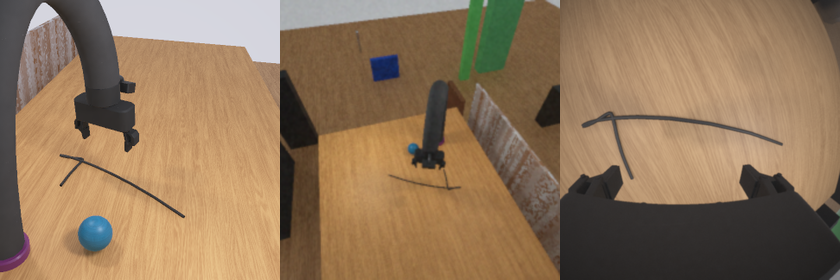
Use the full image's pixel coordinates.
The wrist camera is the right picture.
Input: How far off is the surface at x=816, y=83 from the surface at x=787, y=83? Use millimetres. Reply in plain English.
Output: The surface at x=816, y=83 lies at a distance from the surface at x=787, y=83 of about 119 millimetres.
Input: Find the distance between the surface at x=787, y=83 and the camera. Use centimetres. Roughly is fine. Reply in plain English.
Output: Relative to the camera, the surface at x=787, y=83 sits at a depth of 24 centimetres.
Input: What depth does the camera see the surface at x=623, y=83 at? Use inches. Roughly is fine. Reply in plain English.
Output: The depth of the surface at x=623, y=83 is 7 inches.
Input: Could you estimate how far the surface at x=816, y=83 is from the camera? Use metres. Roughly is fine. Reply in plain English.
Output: The distance between the lens and the surface at x=816, y=83 is 0.25 metres.
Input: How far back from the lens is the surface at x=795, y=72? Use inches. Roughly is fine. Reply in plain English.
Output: The distance from the camera to the surface at x=795, y=72 is 9 inches.
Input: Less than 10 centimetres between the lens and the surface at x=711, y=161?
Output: Nope.
